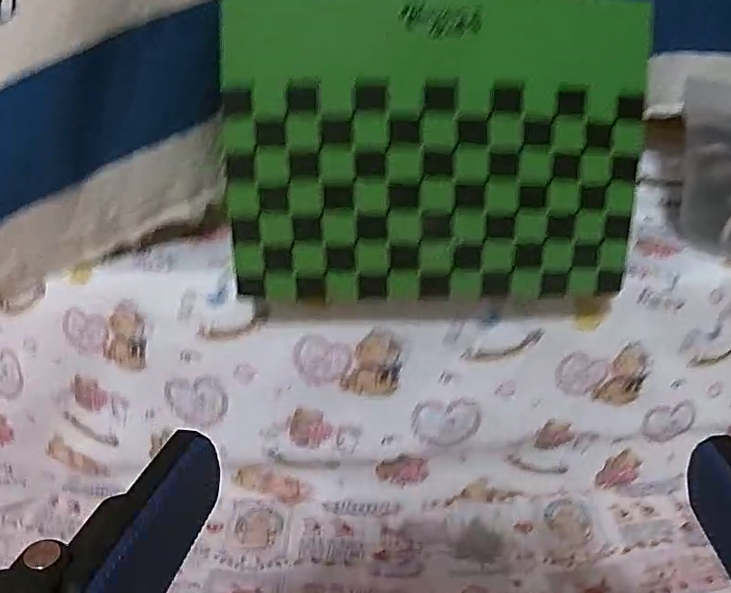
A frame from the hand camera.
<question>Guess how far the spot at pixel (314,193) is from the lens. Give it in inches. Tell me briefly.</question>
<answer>From where the picture was taken, the spot at pixel (314,193) is about 8.6 in away.</answer>
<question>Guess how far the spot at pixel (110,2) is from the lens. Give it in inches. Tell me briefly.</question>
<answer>From where the picture was taken, the spot at pixel (110,2) is about 8.4 in away.</answer>
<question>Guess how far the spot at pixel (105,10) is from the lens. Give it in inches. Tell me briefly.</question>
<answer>From where the picture was taken, the spot at pixel (105,10) is about 8.4 in away.</answer>
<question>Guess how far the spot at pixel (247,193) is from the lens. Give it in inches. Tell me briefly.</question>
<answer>From where the picture was taken, the spot at pixel (247,193) is about 8.6 in away.</answer>
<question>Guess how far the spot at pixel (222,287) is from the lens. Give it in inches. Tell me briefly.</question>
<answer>From where the picture was taken, the spot at pixel (222,287) is about 10.4 in away.</answer>
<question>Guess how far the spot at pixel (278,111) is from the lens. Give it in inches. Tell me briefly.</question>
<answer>From where the picture was taken, the spot at pixel (278,111) is about 8.1 in away.</answer>
